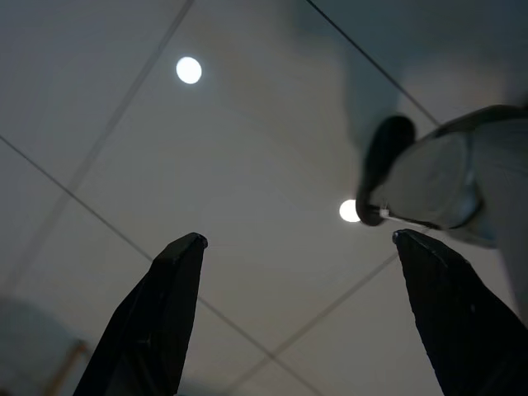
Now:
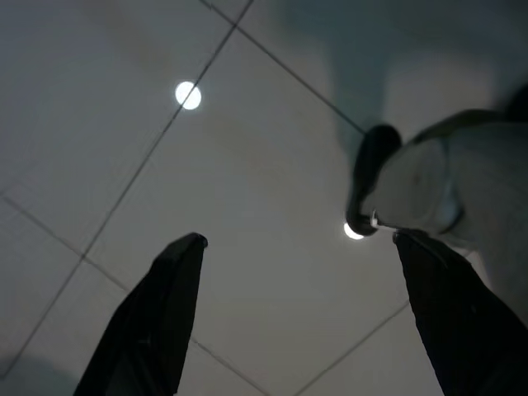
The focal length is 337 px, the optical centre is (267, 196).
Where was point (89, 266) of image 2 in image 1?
[76, 203]
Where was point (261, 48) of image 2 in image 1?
out of view
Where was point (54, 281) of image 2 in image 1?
[40, 219]
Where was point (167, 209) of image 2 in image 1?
[158, 144]
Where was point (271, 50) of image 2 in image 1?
out of view
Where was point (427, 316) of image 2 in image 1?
on the gripper
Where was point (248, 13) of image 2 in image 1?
out of view
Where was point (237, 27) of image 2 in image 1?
out of view
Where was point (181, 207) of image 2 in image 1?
[172, 142]
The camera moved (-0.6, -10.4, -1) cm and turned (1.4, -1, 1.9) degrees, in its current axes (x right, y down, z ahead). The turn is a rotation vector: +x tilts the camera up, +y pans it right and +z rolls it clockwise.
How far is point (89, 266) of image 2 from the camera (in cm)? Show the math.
Match in image 1: (76, 203)
Lens distortion: small
With the camera's turn undone = (76, 203) rotated by (-1.4, 1, -1.9) degrees = (84, 217)
Disparity in y = 217 - 266 = -49 px
Pixels from centre = 217 - 196 = 21 px
Depth = (focal length * move down - pixels from centre * move ahead) / disparity = (337 * (-10.4) - 21 * (-1)) / (-49) = (-3504.8 - (-21)) / (-49) = -3483.8 / (-49) = 71.1 cm
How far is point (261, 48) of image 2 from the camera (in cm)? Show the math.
Match in image 1: out of view, so can't triangulate
Depth ≈ 57.0 cm
